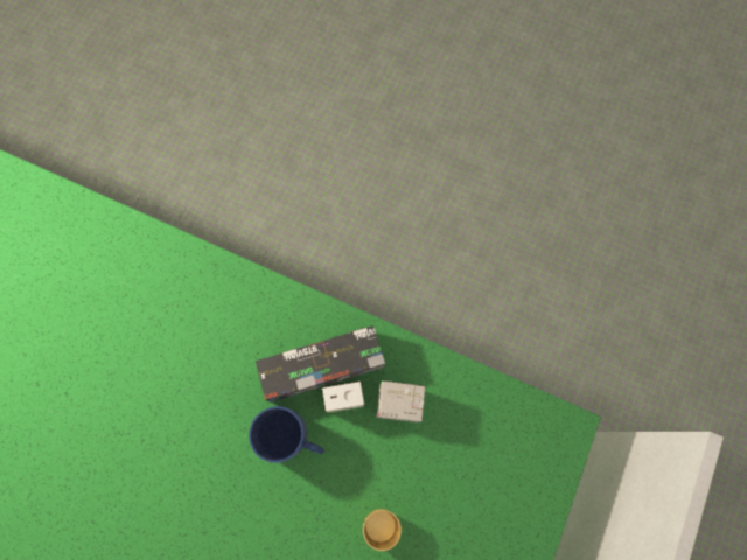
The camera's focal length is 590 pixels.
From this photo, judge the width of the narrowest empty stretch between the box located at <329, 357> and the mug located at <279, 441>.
15 mm

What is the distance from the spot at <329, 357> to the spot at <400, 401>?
137 mm

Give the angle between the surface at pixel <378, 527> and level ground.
0 degrees

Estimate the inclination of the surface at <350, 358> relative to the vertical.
90 degrees

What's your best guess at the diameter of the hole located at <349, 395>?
18 mm

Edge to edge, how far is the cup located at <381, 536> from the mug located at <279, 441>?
120 mm

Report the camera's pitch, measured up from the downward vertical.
15 degrees

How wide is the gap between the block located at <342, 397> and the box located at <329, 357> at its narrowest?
10 mm

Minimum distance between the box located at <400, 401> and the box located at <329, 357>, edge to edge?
26 mm

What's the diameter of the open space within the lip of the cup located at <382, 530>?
56 mm

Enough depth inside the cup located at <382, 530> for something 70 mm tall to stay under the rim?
no

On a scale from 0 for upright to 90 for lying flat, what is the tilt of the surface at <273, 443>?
90 degrees

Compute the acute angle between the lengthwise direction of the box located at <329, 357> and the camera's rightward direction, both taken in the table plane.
17 degrees

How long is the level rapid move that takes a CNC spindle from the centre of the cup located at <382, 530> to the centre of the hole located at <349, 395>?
213 mm

